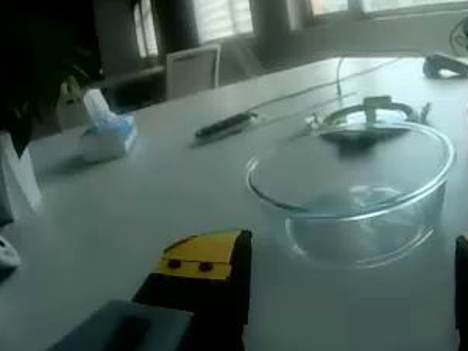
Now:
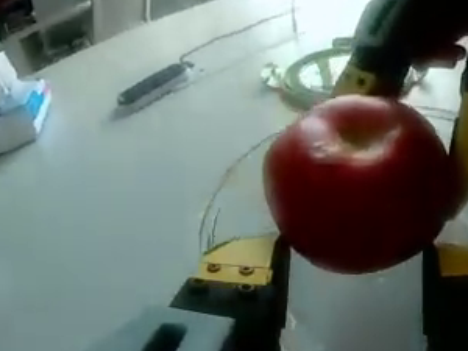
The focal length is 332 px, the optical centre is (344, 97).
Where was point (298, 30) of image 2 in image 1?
[343, 93]
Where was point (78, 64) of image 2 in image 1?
[156, 112]
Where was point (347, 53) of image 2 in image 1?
[375, 108]
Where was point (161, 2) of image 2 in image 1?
[229, 71]
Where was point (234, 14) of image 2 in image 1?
[294, 82]
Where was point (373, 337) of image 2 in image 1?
[341, 247]
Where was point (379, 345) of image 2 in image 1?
[343, 251]
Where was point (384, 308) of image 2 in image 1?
[353, 234]
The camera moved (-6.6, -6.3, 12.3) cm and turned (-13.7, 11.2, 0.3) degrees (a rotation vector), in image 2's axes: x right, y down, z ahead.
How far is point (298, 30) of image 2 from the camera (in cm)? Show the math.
Same point in image 1: (343, 93)
Lens distortion: small
With the camera's turn undone = (343, 93) rotated by (13.7, -11.2, -0.3) degrees = (276, 11)
Parallax in x = 276 - 298 = -22 px
Pixels from centre = 276 - 344 = -68 px
Depth = (focal length * move right - pixels from centre * move ahead) / parallax = (332 * (-6.6) - (-68) * 12.3) / (-22) = (-2191.2 - (-836.4)) / (-22) = -1354.8 / (-22) = 61.6 cm
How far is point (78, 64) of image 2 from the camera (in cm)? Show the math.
Same point in image 1: (156, 112)
Lens distortion: too large to triangulate
Depth by eye ≈ 59.8 cm
